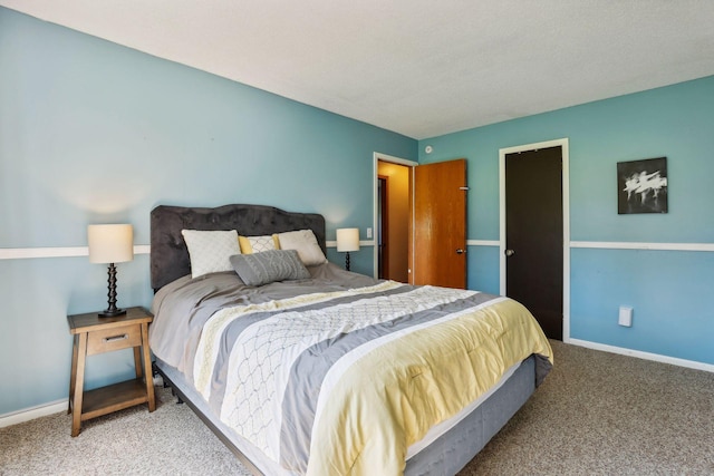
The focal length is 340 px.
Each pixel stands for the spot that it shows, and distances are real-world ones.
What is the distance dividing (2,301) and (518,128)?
15.7 ft

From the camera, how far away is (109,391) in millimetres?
2275

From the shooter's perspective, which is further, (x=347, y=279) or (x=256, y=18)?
(x=347, y=279)

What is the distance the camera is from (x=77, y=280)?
231 centimetres

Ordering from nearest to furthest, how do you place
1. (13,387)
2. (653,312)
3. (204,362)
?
(204,362), (13,387), (653,312)

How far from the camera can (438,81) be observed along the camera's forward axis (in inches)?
120

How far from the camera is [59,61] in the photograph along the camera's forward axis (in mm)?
2242

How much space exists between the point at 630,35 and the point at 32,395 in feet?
14.9

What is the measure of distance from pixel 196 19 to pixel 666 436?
3.74 meters

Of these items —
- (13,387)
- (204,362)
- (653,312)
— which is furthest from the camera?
(653,312)

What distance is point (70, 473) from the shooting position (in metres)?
1.67

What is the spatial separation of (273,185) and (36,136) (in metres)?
1.69

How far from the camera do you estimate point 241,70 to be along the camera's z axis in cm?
283

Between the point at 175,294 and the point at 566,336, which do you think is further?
the point at 566,336

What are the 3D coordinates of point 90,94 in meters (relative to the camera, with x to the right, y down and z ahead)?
(-1.82, -0.98, 2.35)

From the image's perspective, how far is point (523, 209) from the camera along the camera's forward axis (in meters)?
3.98

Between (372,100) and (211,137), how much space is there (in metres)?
1.60

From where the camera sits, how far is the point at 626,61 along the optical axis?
2676 millimetres

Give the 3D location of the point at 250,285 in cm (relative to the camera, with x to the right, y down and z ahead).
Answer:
(-75, 34, 243)

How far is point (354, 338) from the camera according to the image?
138 cm

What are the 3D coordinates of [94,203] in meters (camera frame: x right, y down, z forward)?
(-1.81, -0.24, 2.37)

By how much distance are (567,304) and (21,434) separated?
4.55 m

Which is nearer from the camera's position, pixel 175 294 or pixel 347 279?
pixel 175 294
